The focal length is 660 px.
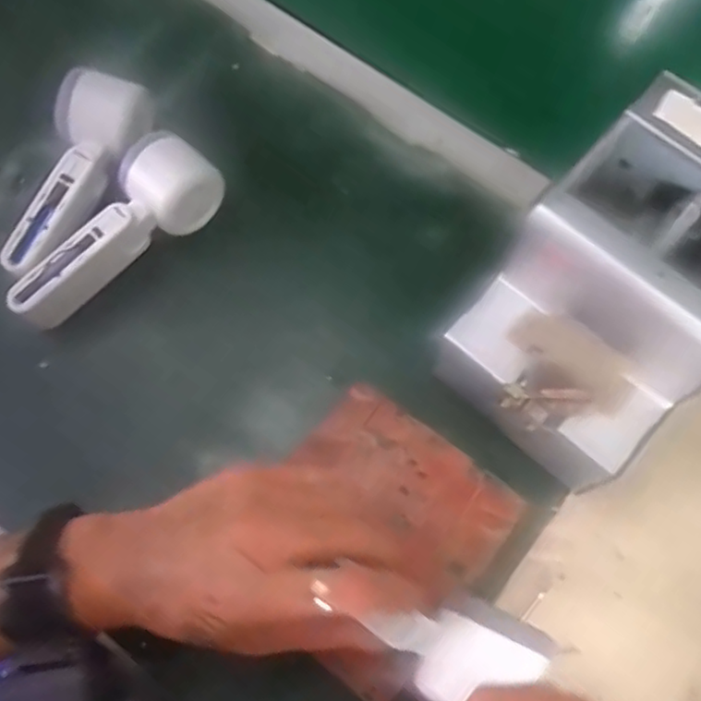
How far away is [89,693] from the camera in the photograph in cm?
31.4

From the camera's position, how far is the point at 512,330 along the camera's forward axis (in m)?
0.385

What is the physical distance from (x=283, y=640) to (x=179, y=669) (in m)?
0.135

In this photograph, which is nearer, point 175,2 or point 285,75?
point 285,75

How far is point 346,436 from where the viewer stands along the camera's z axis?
1.302 feet

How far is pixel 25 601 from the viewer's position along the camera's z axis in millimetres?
320

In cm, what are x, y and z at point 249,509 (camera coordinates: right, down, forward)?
(-4.7, 7.4, 30.3)

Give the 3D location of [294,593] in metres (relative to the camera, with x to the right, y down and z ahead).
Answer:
(-0.025, 0.107, 0.288)

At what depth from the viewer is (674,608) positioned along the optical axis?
1.333ft

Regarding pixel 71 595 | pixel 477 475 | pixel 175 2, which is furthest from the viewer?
pixel 175 2

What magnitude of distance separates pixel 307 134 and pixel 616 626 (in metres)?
0.398

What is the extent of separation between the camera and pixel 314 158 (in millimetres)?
504

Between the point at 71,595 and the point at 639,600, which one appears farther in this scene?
the point at 639,600

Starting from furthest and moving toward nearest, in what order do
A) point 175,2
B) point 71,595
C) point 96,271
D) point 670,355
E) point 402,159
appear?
point 175,2 > point 402,159 > point 96,271 > point 670,355 > point 71,595

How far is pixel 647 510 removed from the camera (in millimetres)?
425

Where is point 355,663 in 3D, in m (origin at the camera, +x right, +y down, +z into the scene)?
(0.002, 0.165, 0.342)

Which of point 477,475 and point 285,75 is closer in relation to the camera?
point 477,475

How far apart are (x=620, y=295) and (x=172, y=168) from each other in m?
0.294

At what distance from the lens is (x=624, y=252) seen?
1.129 ft

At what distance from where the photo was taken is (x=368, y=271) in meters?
0.526

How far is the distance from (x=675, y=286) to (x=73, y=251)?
0.364 m

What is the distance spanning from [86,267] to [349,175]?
0.667 ft

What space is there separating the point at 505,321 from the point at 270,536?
7.36 inches
